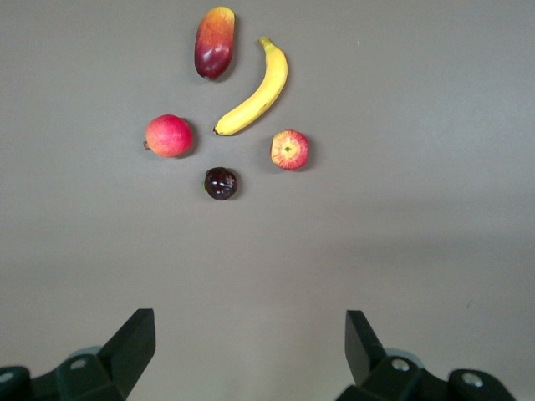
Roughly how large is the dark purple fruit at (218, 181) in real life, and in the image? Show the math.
True size ~ 6.1 cm
Edges: (208, 171), (232, 195)
Apparent size = sqrt((232 - 208)**2 + (195 - 171)**2) = 34 px
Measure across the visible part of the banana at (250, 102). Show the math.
True size ~ 16.5 cm
Edges: (235, 133), (278, 48)
Apparent size = sqrt((278 - 235)**2 + (133 - 48)**2) = 95 px
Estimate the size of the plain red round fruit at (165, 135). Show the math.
True size ~ 7.8 cm
Edges: (145, 135), (191, 135)
Apparent size = 191 - 145 = 46 px
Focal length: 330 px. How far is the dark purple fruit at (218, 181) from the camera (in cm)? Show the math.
Distance from the camera = focal length * true size / apparent size = 330 * 6.1 / 34 = 59.2 cm
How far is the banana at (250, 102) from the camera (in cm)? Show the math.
Distance from the camera = focal length * true size / apparent size = 330 * 16.5 / 95 = 57.3 cm
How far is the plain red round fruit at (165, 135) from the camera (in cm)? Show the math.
Distance from the camera = focal length * true size / apparent size = 330 * 7.8 / 46 = 56.0 cm
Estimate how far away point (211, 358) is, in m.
0.669
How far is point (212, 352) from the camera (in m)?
0.667
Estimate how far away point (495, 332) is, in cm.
61.3
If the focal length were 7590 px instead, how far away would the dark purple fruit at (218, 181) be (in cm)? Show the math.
Distance from the camera = focal length * true size / apparent size = 7590 * 6.1 / 34 = 1361.7 cm
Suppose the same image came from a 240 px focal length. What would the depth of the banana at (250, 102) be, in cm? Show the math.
Distance from the camera = focal length * true size / apparent size = 240 * 16.5 / 95 = 41.7 cm
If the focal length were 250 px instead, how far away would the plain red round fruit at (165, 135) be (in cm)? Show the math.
Distance from the camera = focal length * true size / apparent size = 250 * 7.8 / 46 = 42.4 cm
